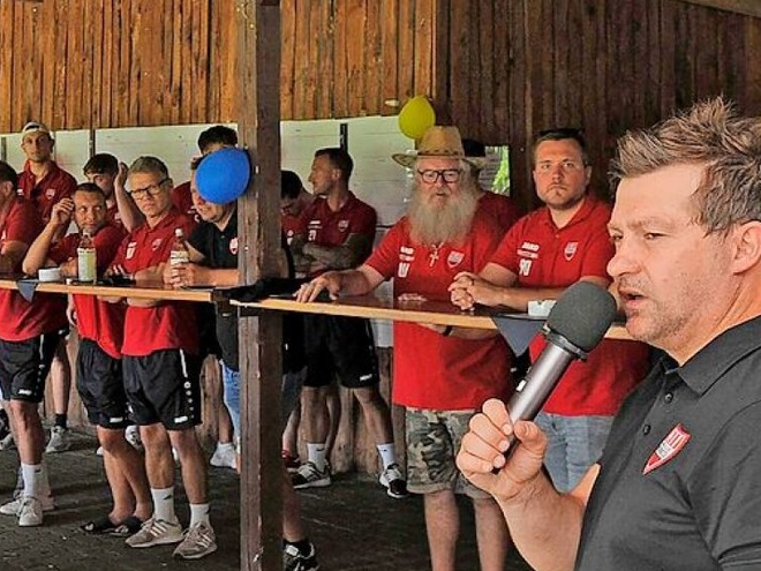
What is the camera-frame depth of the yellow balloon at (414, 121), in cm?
862.5
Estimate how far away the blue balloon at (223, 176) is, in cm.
643.4
